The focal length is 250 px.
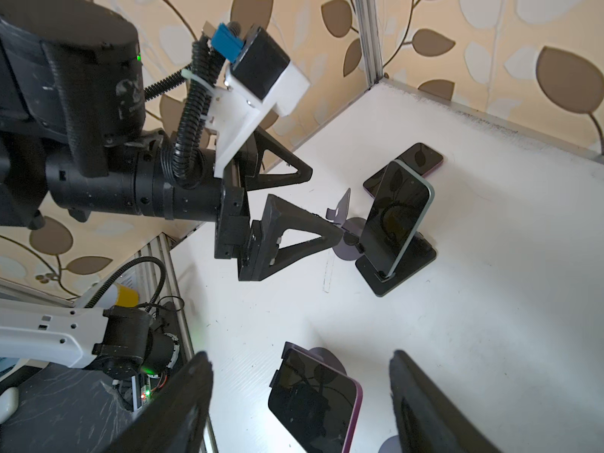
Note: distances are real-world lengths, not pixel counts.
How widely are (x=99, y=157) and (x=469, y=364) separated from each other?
42.6cm

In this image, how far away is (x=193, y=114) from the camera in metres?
0.153

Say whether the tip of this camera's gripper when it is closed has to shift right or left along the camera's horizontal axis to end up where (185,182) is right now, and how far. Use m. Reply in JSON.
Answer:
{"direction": "left", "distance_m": 0.079}

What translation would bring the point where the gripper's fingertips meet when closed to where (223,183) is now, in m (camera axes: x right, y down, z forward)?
(-0.055, -0.078, 0.084)

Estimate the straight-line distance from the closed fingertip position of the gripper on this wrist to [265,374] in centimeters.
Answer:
35.9

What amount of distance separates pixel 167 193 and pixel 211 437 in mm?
384

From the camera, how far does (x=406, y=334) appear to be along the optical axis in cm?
36.7

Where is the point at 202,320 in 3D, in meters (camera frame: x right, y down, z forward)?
(-0.196, 0.172, 0.502)

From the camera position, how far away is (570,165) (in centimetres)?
40.3

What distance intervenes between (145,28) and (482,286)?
66.8cm

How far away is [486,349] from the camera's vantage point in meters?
0.328

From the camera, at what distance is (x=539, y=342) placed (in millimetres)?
314

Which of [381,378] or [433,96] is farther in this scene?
[433,96]

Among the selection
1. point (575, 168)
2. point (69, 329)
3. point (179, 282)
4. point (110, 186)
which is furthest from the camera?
point (179, 282)

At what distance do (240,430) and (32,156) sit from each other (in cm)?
40.1

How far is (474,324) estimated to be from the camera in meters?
0.345

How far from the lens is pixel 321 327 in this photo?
0.413 meters

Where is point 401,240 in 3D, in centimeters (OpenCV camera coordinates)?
(12.9, 1.6, 33.5)

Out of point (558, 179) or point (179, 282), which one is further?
point (179, 282)

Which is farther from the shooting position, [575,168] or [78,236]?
[78,236]

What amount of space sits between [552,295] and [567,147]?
10.20 inches

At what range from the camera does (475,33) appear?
0.452 m

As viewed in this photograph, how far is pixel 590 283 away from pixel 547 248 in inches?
2.17

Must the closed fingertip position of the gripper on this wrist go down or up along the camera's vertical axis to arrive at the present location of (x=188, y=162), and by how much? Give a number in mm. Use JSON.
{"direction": "up", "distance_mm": 87}

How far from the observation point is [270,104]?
0.165m

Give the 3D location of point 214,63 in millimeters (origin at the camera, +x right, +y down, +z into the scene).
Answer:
(-55, -95, 156)

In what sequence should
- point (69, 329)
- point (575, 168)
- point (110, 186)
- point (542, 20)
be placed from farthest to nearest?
point (575, 168)
point (542, 20)
point (69, 329)
point (110, 186)
